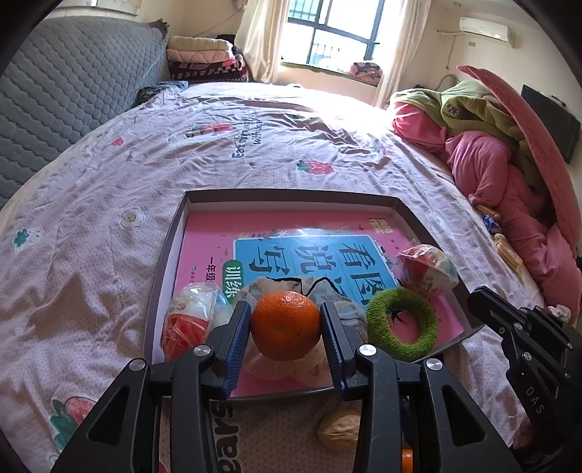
- Does the photo show an orange tangerine? Write 1 for yes and 0 for no.
- 1
- Report the depth value at the spot at x=110, y=224. In cm, please.
- 21.5 centimetres.
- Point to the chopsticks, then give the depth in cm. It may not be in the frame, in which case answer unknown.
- unknown
- Where in the image do you see the tape measure, and how far from the camera (in cm)? It may not be in the frame, in which case answer unknown.
- unknown
